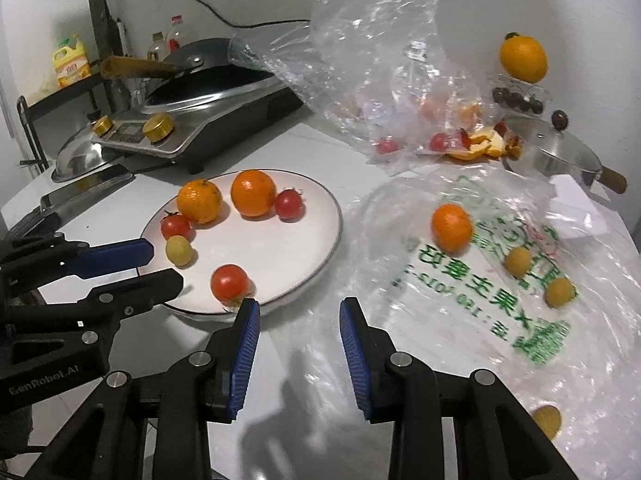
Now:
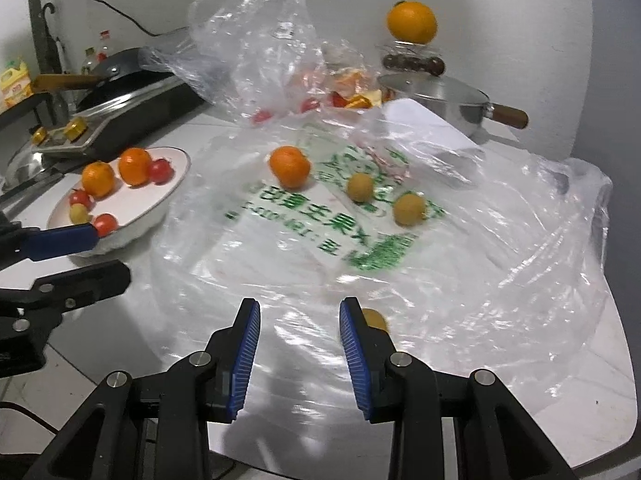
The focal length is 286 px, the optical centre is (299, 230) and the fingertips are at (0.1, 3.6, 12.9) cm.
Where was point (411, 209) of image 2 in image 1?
[563, 293]
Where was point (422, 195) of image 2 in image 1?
[569, 278]
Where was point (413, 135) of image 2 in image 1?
[577, 221]
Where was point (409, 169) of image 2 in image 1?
[558, 247]
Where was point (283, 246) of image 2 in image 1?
[459, 328]
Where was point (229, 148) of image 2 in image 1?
[384, 196]
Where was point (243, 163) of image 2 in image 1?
[399, 215]
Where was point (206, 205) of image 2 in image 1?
[368, 266]
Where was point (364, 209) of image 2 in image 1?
[519, 286]
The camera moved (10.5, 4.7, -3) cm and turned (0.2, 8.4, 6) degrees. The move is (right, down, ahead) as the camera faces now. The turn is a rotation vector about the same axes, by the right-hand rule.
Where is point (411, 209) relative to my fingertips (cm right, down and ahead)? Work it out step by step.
Match in image 1: (563, 293)
Lens distortion: too large to triangulate
Depth: about 20.8 cm
Right of the camera: about 8.7 cm
Down from the camera: about -1.6 cm
From the fingertips = (right, down, depth) - fingertips = (8.7, -1.6, 20.8) - (0.1, 3.6, 12.9) = (8.6, -5.2, 7.9) cm
If I closed now, would that point be between the fingertips? no
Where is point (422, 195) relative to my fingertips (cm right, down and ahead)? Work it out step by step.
Match in image 1: (569, 278)
Lens distortion: too large to triangulate
Depth: about 22.8 cm
Right of the camera: about 10.6 cm
Down from the camera: about -3.0 cm
From the fingertips = (right, down, depth) - fingertips = (10.6, -3.0, 22.8) - (0.1, 3.6, 12.9) = (10.5, -6.6, 9.9) cm
If I closed now, would that point be between the fingertips? no
